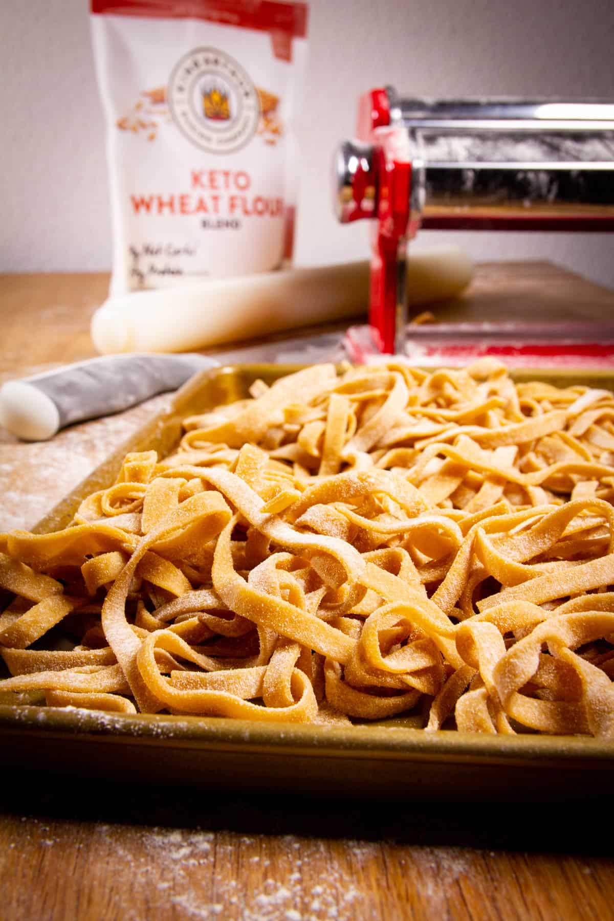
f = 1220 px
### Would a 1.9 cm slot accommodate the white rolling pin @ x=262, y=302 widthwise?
no

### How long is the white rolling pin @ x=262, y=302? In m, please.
0.28 m

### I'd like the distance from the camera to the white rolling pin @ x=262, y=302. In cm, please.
89 cm

